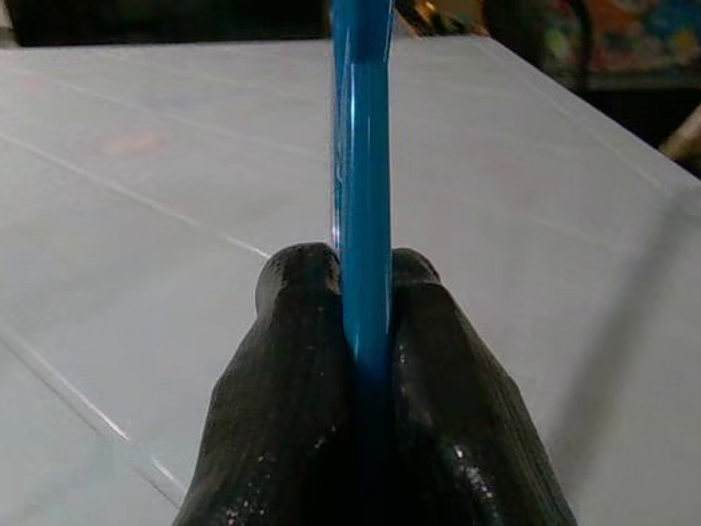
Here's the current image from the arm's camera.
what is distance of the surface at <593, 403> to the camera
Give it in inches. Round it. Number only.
7

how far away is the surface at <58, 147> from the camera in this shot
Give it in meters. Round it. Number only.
0.40

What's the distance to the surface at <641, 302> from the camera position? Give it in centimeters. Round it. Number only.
23

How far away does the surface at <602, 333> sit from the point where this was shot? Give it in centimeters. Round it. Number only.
21

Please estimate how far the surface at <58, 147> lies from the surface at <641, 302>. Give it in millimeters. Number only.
399

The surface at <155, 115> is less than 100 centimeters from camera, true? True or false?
true

